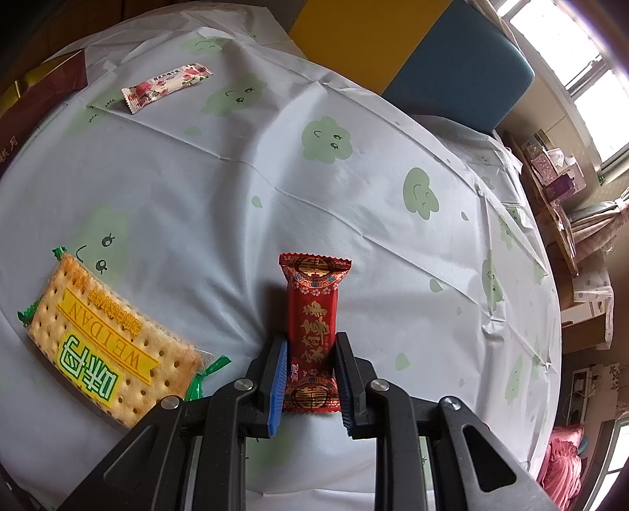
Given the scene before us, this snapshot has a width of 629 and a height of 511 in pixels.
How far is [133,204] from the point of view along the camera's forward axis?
16.6cm

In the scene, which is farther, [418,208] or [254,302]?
[418,208]

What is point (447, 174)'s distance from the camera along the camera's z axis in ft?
1.021

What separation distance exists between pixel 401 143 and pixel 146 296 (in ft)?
1.224

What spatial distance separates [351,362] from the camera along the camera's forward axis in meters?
0.097

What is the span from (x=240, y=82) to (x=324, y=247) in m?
0.266

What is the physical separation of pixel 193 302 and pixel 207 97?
0.824 ft

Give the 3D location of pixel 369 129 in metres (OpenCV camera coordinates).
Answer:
(0.088, -0.206, 0.293)

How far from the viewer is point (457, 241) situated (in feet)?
0.886

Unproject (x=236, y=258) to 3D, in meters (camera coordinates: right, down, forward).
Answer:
(-0.056, -0.012, 0.184)

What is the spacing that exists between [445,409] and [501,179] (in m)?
0.714

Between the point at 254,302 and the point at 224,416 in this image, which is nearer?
the point at 224,416

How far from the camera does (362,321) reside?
0.662 ft

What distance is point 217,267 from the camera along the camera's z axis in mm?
178

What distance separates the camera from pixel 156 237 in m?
0.167

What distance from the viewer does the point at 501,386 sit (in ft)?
0.680

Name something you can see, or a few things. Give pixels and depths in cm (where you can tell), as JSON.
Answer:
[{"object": "pink floral candy bar", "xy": [165, 87]}, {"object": "table", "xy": [393, 165], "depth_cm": 28.3}, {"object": "cracker pack marked WEIDAN", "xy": [106, 346], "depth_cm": 11.0}, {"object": "dark red box", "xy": [35, 98]}, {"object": "red snack bar", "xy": [313, 315], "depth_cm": 11.4}]

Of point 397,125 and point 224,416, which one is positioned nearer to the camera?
point 224,416
